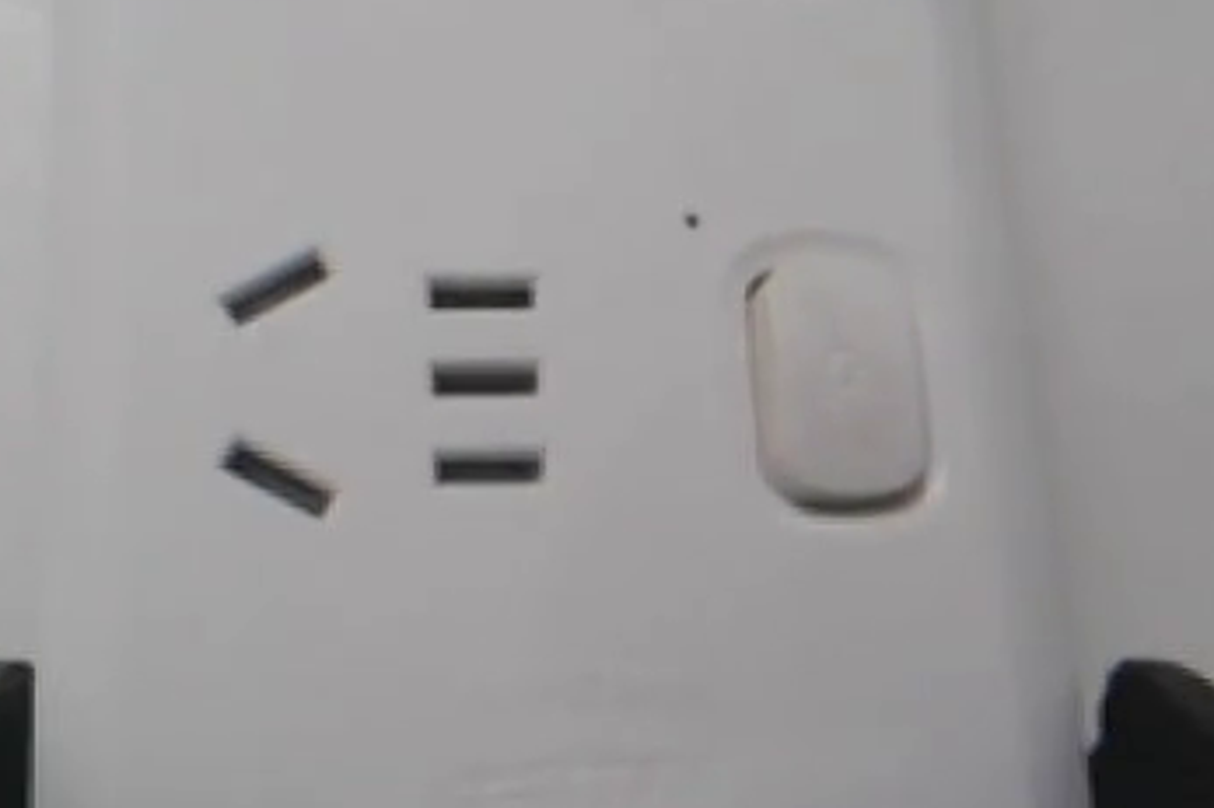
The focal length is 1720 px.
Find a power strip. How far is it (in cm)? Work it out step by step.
Pixel: (537, 515)
Opposite edges: (61, 410), (1033, 410)
Size in the image = 1033 - 61 = 972 px
Physical size ≈ 7.0 cm
Distance = focal length · physical size / size in the image = 1720 · 7.0 / 972 = 12.4 cm
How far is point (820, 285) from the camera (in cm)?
12.7
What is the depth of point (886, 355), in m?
0.126
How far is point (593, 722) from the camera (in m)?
0.114
